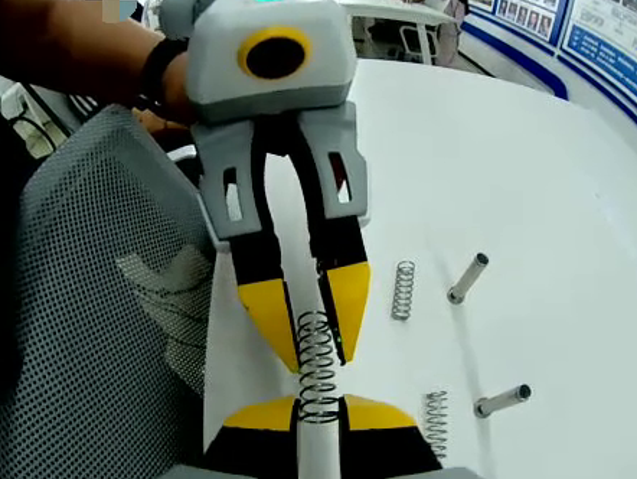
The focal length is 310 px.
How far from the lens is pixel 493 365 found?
0.679 feet

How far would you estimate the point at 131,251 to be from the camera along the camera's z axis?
0.694 feet

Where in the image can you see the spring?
(316,368)

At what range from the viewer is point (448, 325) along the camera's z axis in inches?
9.14

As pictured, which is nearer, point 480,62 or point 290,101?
point 290,101

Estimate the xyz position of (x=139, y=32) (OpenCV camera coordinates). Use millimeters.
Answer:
(-147, -173, 175)

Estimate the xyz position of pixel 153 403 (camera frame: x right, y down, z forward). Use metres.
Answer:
(-0.125, 0.121, 0.181)

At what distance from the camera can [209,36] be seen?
0.086 meters

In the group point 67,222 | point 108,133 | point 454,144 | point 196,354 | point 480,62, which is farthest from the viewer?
point 480,62

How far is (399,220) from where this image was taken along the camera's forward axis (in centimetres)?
30.6

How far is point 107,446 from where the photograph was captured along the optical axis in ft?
0.426

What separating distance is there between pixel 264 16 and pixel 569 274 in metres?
0.376

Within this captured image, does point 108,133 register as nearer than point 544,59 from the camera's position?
Yes

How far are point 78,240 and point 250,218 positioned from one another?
0.146 meters

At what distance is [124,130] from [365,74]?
1.684 ft

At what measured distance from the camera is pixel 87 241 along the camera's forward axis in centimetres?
17.4

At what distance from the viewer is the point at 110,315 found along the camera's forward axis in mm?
177
